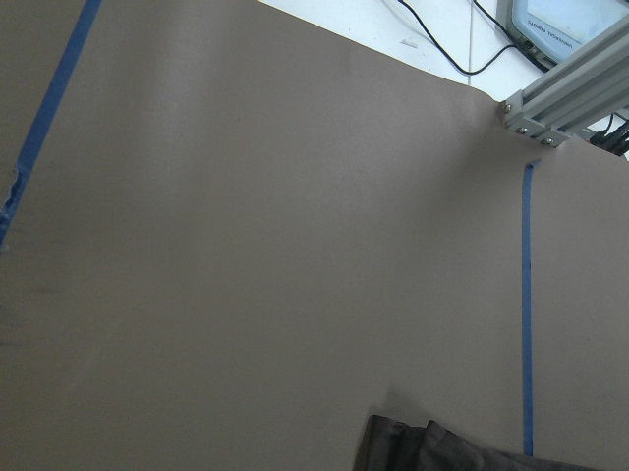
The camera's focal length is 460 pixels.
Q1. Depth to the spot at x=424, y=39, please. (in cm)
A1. About 59.3 cm.

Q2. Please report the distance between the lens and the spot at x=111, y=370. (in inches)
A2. The depth is 10.7 in.

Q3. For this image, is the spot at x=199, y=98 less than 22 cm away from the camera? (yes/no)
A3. no

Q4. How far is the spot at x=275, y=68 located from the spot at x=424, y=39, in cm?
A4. 30.5 cm or so.

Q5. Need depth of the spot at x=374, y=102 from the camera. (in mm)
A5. 399 mm, roughly.

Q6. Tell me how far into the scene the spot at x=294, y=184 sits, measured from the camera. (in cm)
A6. Roughly 35.0 cm.

